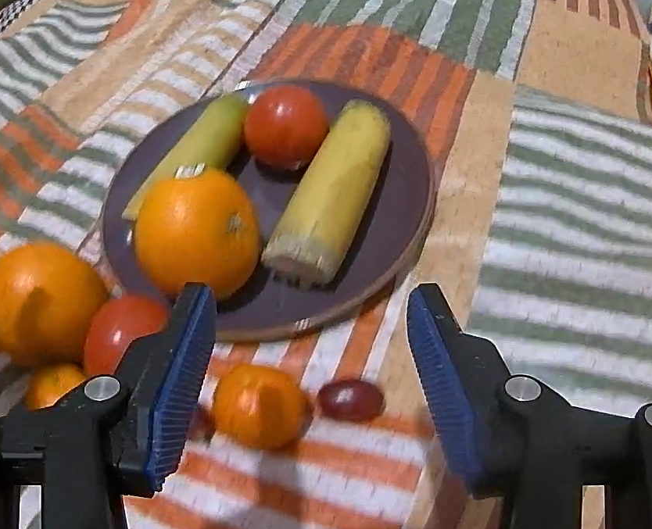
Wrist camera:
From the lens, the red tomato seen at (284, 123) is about 10 in away.
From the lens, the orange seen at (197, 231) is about 8 in away.
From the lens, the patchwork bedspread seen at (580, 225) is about 10 in away.
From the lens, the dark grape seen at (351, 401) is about 8 in away.
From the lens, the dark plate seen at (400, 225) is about 9 in away.
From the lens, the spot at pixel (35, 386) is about 7 in away.
